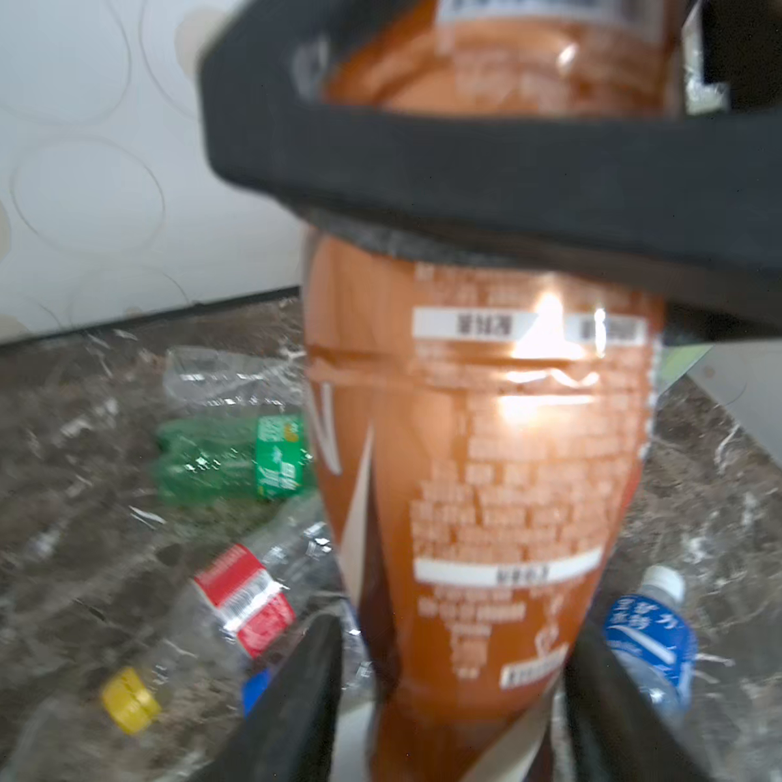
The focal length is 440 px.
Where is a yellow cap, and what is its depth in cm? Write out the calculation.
Position in the image: (131, 704)
Edges: (112, 678), (147, 727)
Apparent size = sqrt((147 - 112)^2 + (727 - 678)^2) = 60 px
Real size ≈ 3.1 cm
Depth = focal length * real size / apparent size = 440 * 3.1 / 60 = 22.7 cm
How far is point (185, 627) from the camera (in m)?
0.257
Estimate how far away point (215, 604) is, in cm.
25.5
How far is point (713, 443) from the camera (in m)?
0.536
